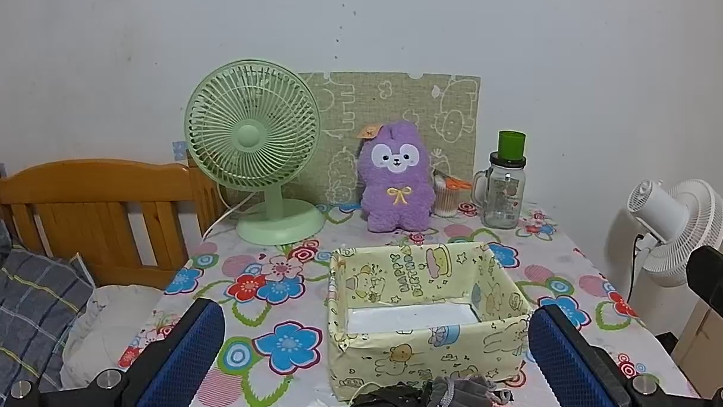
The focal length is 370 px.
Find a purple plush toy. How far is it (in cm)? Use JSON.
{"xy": [395, 177], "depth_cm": 67.7}
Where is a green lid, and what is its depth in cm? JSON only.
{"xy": [512, 145], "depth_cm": 64.0}
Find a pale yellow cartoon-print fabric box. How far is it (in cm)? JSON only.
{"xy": [425, 311], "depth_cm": 46.0}
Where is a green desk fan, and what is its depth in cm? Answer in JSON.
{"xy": [258, 150], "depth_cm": 53.2}
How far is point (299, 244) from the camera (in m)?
0.643
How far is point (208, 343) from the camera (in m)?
0.095
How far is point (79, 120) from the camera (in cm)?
69.9
